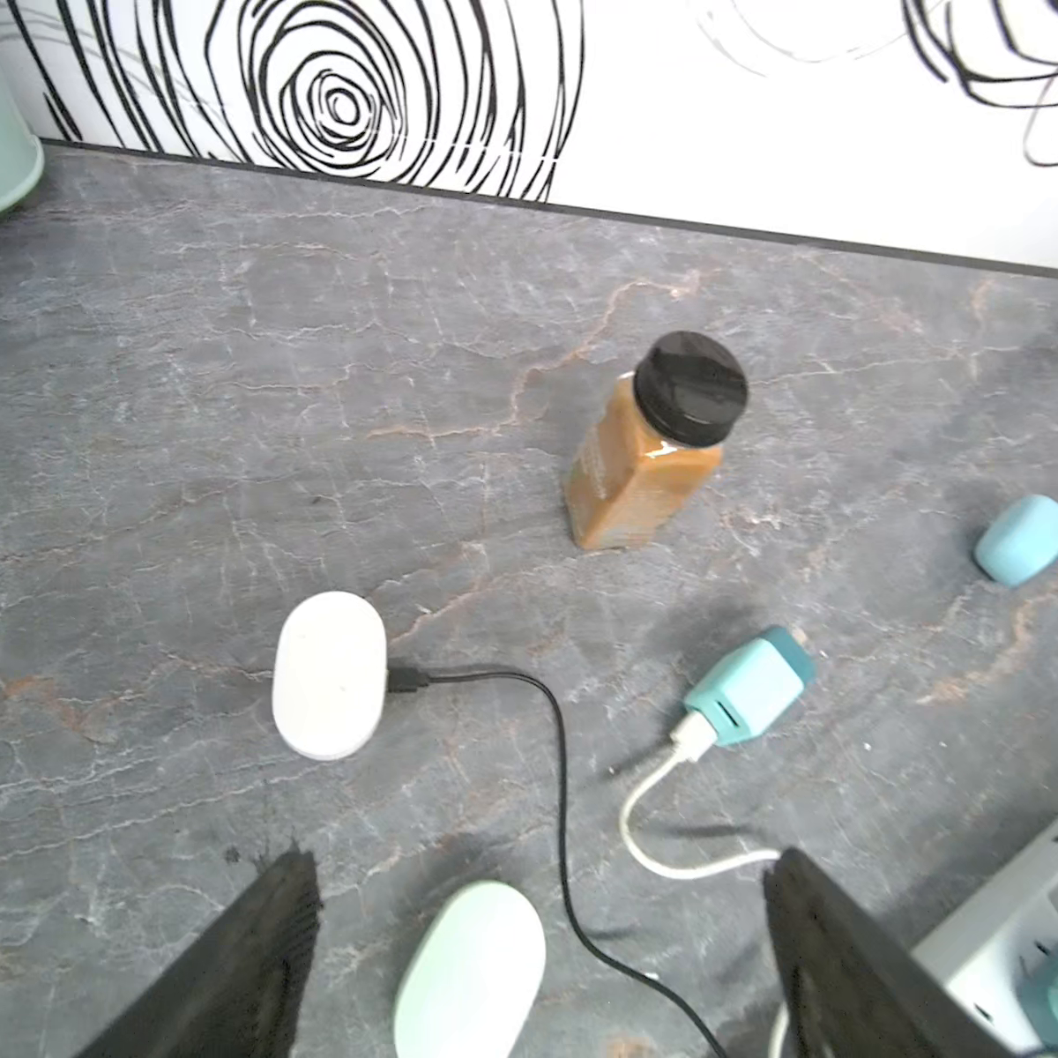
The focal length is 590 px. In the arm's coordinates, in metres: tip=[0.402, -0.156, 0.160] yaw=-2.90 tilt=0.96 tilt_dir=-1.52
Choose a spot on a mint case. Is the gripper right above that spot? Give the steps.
Mint case: at (471, 971)
Where the gripper would land: (436, 864)
Error right in the picture ≈ 0.011 m
Error up in the picture ≈ -0.030 m
Picture right, in the arm's axes = (cos(yaw), sin(yaw)) = (cos(-2.90), sin(-2.90)) = (-0.971, -0.239)
Picture up, in the arm's axes = (-sin(yaw), cos(yaw)) = (0.239, -0.971)
Move = error right × picture right + error up × picture up = 0.011 × (-0.971, -0.239) + (-0.030) × (0.239, -0.971) = (-0.018, 0.027) m
Goal = tip + move = (0.402, -0.156) + (-0.018, 0.027) = (0.384, -0.129) m
Length of the move = √((-0.018)² + 0.027²) = 0.032 m
Lined up (within 0.02 m)? 0.032 ≥ 0.02, so no
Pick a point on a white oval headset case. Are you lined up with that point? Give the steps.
White oval headset case: at (328, 673)
Where the gripper would land: (436, 864)
Error right in the picture ≈ -0.047 m
Error up in the picture ≈ 0.061 m
Picture right, in the arm's axes = (cos(yaw), sin(yaw)) = (cos(-2.90), sin(-2.90)) = (-0.971, -0.239)
Picture up, in the arm's axes = (-sin(yaw), cos(yaw)) = (0.239, -0.971)
Move = error right × picture right + error up × picture up = -0.047 × (-0.971, -0.239) + 0.061 × (0.239, -0.971) = (0.060, -0.048) m
Goal = tip + move = (0.402, -0.156) + (0.060, -0.048) = (0.462, -0.204) m
Length of the move = √(0.060² + (-0.048)²) = 0.077 m
Lined up (within 0.02 m)? 0.077 ≥ 0.02, so no
